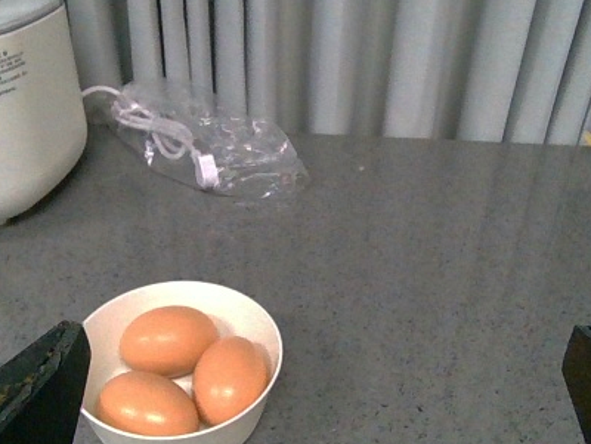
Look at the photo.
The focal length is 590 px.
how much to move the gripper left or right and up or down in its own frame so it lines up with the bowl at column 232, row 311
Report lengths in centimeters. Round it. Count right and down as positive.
(-3, 17)

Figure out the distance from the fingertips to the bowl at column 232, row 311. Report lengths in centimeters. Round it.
27

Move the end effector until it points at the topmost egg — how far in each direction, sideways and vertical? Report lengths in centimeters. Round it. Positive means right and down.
(-7, 17)

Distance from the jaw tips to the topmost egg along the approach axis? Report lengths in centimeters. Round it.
18

